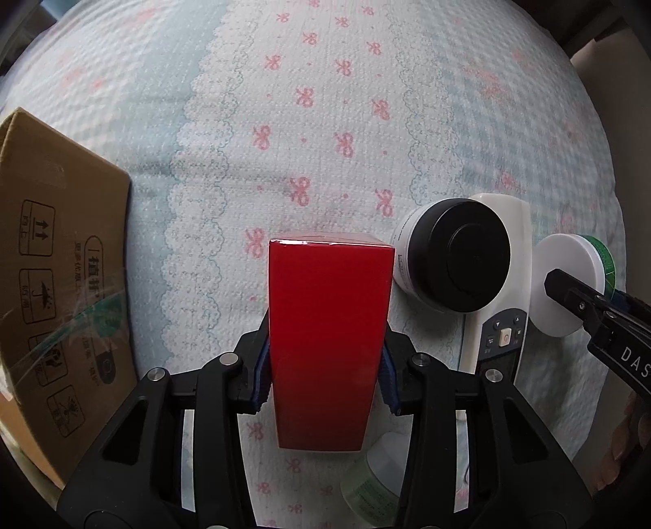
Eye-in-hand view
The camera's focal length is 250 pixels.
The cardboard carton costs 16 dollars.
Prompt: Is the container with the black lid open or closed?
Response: The container with the black lid is closed.

Prompt: Report the point-to-point distance between the red box located at <325, 333> and the patterned bedspread located at <305, 121>. A rough figure will do.
Response: 12 centimetres

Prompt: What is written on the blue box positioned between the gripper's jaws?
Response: The box between the gripper's jaws is red rather than blue, and no writing is visible on it.

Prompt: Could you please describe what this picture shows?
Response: The picture shows a black gripper around a box on a patterned fabric surface, with a cardboard carton, several containers and a white device with buttons nearby.

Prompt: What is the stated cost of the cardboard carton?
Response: The stated cost of the cardboard carton is 16 dollars.

